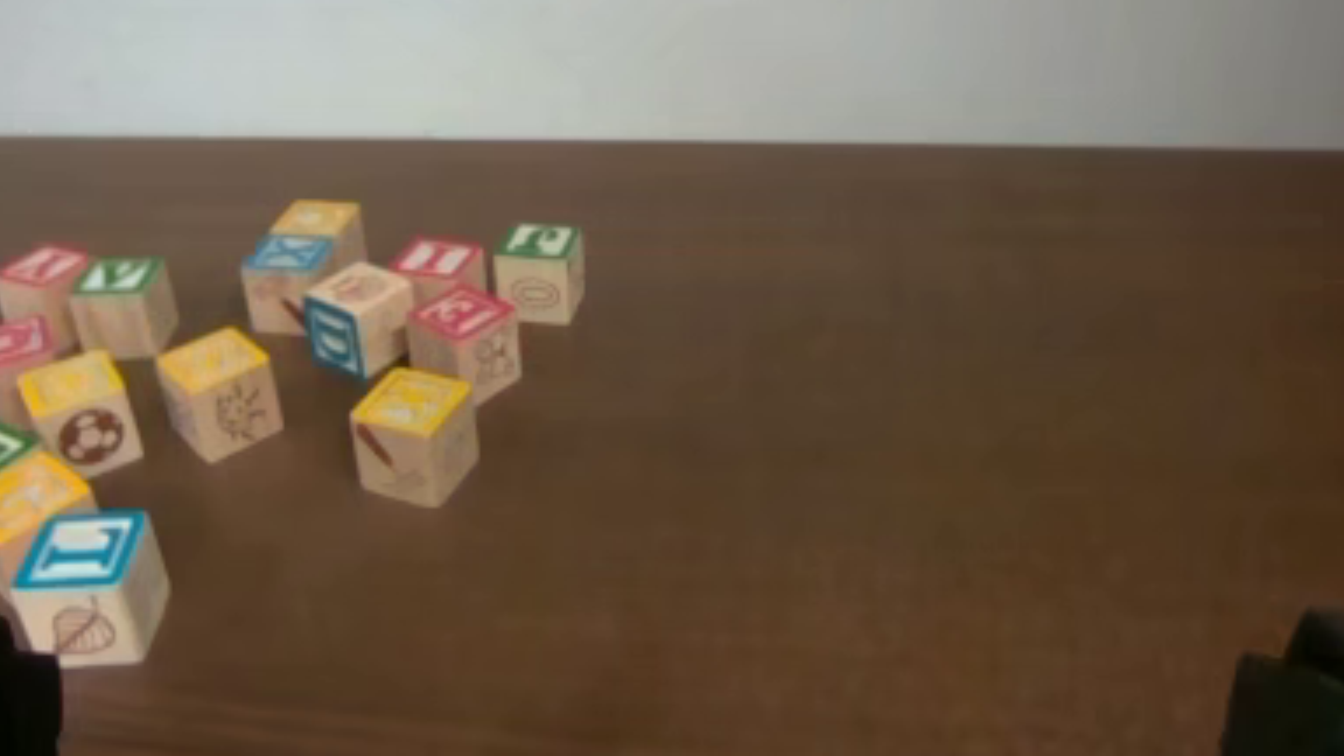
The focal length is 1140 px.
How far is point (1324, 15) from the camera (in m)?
0.563
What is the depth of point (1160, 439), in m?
0.389
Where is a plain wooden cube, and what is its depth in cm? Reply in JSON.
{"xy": [418, 442], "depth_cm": 35.9}
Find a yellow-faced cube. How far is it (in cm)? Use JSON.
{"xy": [75, 390], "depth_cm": 38.3}
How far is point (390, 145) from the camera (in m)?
0.642
